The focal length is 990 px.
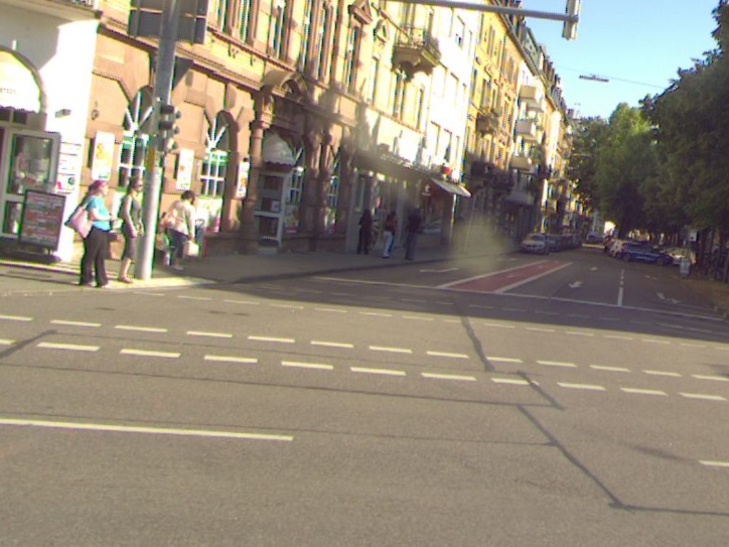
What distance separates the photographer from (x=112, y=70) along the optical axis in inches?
797

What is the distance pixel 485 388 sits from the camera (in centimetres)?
957

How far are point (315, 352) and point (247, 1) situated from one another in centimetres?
1805

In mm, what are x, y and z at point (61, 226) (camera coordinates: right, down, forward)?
(-5115, -810, 19031)

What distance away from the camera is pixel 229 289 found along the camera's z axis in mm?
18246

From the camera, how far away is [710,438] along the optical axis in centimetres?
784

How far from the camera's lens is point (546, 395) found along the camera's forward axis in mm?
9394

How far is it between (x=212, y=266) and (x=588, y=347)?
10.1 m

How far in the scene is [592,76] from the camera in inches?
1680

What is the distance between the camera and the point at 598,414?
864cm

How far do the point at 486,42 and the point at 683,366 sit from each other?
50659 mm

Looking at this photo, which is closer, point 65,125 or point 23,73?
point 23,73

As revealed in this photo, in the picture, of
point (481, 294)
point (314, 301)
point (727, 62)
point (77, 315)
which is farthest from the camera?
point (727, 62)

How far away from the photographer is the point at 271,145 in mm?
28614

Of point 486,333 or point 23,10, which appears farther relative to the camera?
point 23,10

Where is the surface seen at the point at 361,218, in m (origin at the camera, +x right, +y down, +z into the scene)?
(0.01, -2.02, 38.67)

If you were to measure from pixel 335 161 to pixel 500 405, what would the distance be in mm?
27870

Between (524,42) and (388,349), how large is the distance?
70428mm

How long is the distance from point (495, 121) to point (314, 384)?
56.7 m

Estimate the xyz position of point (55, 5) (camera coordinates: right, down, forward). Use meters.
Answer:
(-4.94, -4.28, 17.98)

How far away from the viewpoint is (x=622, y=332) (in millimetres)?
17241

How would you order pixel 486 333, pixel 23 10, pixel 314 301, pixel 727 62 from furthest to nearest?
pixel 727 62 > pixel 23 10 > pixel 314 301 > pixel 486 333

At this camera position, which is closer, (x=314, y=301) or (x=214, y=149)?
(x=314, y=301)
